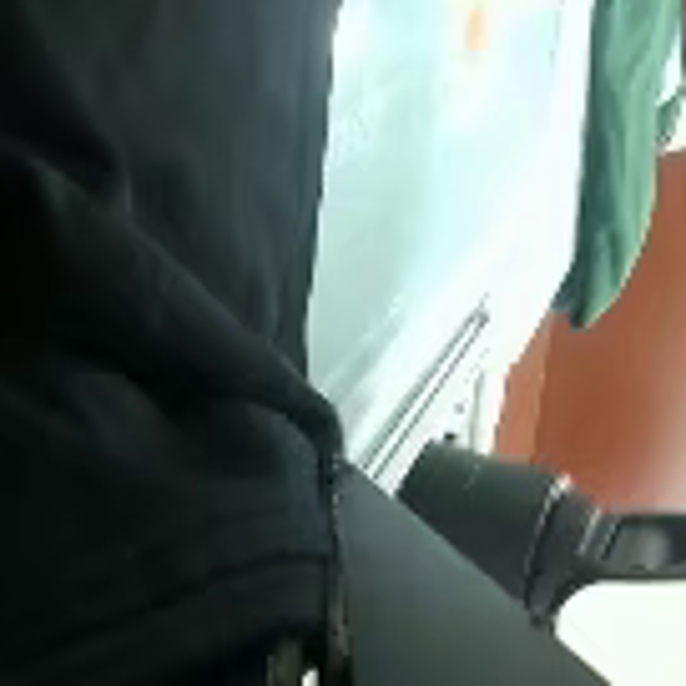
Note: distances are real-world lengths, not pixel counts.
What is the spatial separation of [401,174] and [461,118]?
86 mm

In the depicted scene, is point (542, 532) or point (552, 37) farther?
point (552, 37)

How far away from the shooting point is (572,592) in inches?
21.23

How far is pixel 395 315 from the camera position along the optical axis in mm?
583

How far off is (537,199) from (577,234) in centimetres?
19.6

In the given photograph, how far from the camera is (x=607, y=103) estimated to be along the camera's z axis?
943mm

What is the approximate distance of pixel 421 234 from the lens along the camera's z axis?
59.1 centimetres

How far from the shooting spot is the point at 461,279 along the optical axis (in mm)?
686

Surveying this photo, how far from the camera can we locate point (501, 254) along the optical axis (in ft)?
2.525

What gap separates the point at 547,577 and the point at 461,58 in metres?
0.249

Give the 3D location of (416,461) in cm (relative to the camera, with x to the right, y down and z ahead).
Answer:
(3.7, 6.1, 62.3)

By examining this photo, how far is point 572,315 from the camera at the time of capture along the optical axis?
1.084 metres

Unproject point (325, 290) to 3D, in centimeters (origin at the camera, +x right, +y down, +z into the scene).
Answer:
(-0.7, -2.1, 48.4)

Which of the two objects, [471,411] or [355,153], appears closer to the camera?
[355,153]

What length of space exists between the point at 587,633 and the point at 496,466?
0.354 ft

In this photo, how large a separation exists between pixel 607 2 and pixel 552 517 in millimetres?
473

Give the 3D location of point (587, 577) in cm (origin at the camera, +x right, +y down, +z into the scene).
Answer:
(10.9, 10.4, 54.2)

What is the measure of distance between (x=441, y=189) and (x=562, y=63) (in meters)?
0.247

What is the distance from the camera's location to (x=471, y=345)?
74.1 centimetres

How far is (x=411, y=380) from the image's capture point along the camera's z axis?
0.633 m

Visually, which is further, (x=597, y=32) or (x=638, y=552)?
(x=597, y=32)
